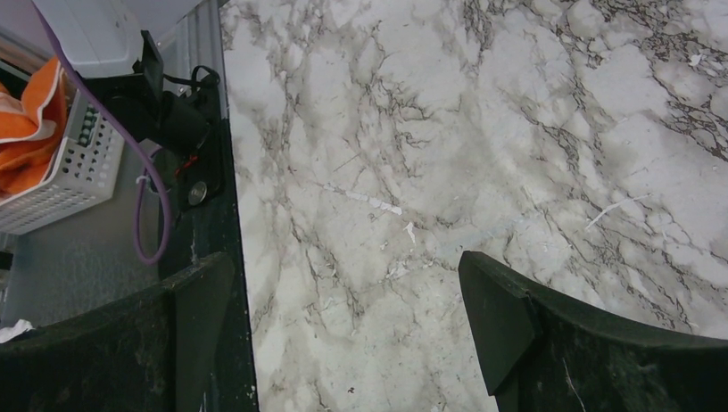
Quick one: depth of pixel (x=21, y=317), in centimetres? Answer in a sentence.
The distance from the camera to pixel (x=21, y=317) is 57.3 cm.
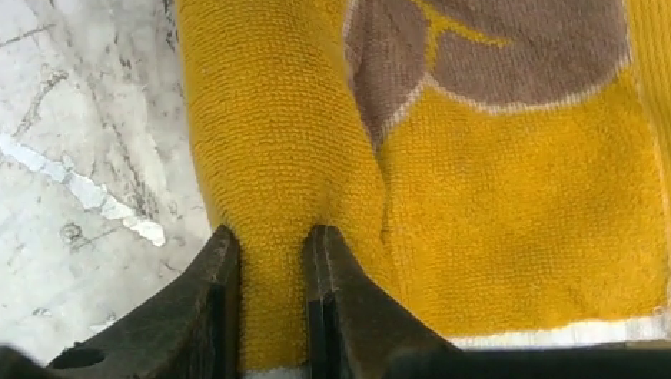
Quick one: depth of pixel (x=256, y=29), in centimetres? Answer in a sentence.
The distance from the camera to pixel (x=256, y=29) is 13.8 cm.
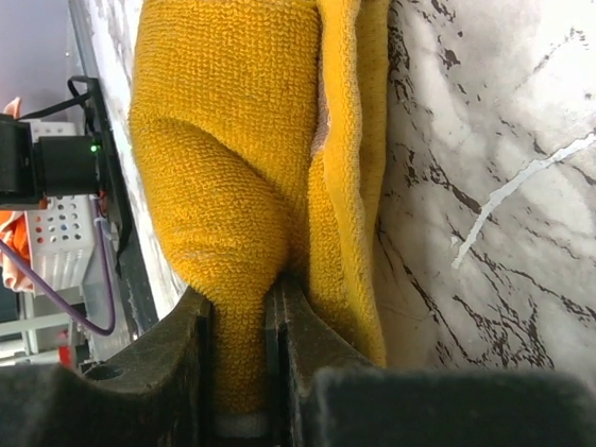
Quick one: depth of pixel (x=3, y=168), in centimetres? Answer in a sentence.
The distance from the camera to pixel (x=3, y=168) is 39.6 cm.
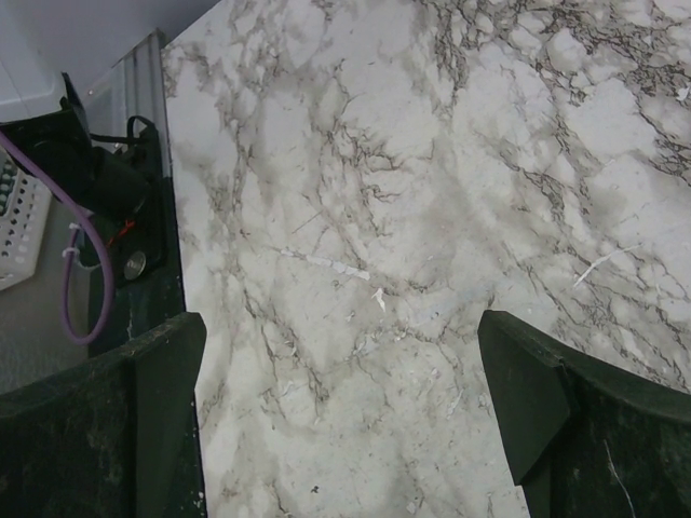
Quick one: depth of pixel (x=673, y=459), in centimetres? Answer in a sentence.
The distance from the camera to pixel (x=673, y=459) is 5.7 cm.
